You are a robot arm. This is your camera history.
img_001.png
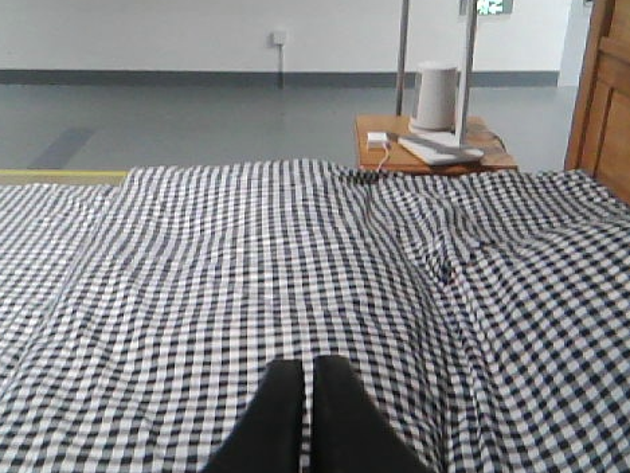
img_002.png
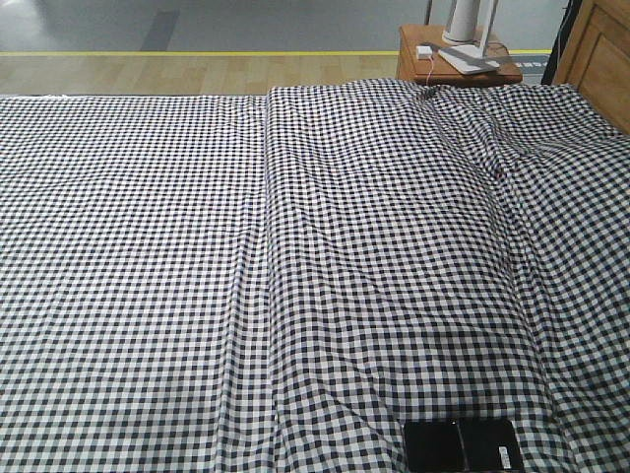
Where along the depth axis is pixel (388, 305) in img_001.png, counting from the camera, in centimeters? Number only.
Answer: 89
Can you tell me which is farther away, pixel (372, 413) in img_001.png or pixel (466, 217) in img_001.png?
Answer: pixel (466, 217) in img_001.png
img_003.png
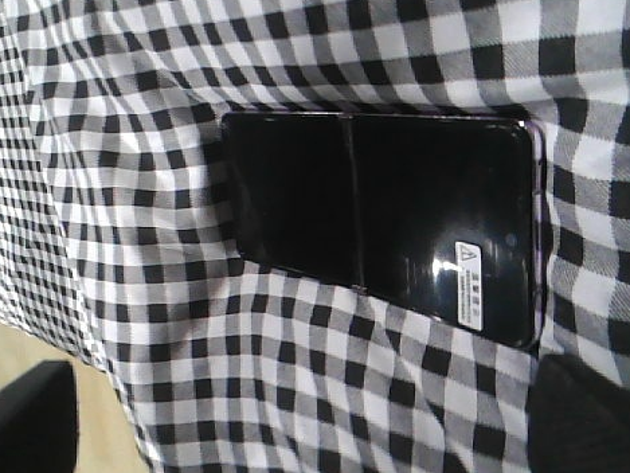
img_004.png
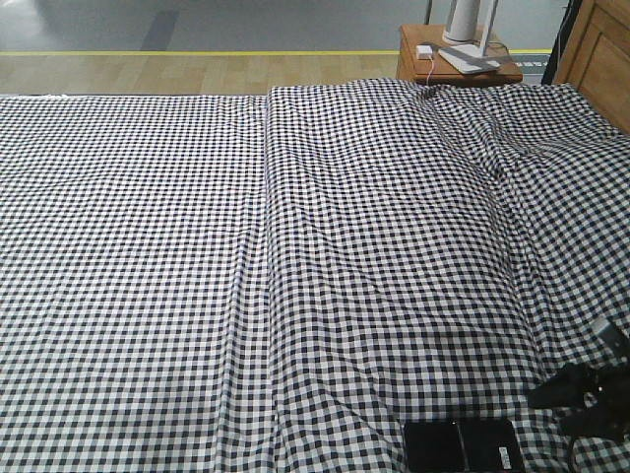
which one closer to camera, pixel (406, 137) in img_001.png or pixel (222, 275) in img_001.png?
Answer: pixel (222, 275) in img_001.png
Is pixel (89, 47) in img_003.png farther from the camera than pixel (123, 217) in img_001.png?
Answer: no
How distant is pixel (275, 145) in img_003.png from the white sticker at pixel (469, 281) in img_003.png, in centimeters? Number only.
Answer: 11
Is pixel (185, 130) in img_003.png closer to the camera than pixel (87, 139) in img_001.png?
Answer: yes
